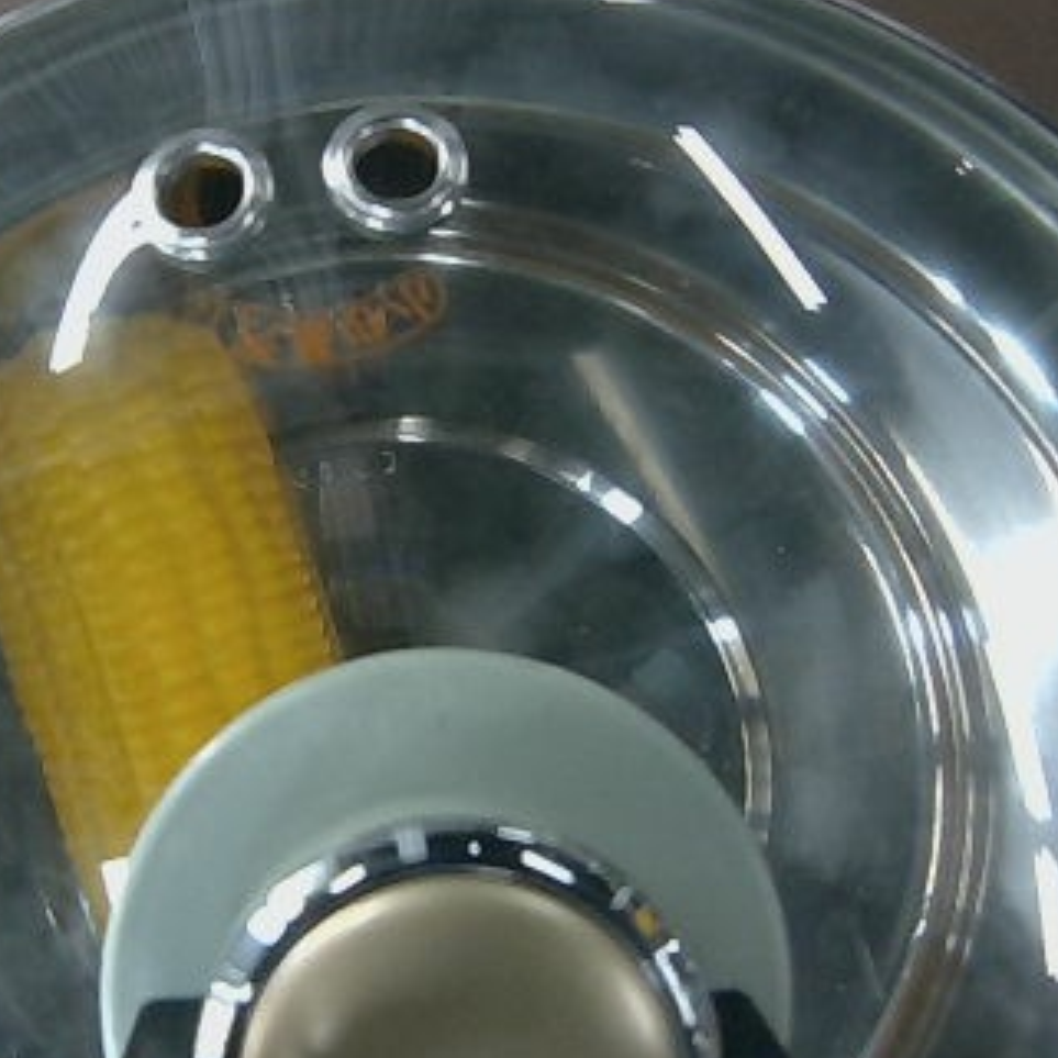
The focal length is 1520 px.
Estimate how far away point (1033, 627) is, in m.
0.214
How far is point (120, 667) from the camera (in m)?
0.225
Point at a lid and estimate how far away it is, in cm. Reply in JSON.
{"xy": [294, 304], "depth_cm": 22.3}
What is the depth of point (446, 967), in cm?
13.1
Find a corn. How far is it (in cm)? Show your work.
Position in the image: (117, 486)
Edges: (3, 645), (304, 550)
Apparent size = sqrt((304 - 3)^2 + (645 - 550)^2) = 316 px
Physical size: about 4.8 cm
Depth = focal length * physical size / apparent size = 1520 * 4.8 / 316 = 23.1 cm
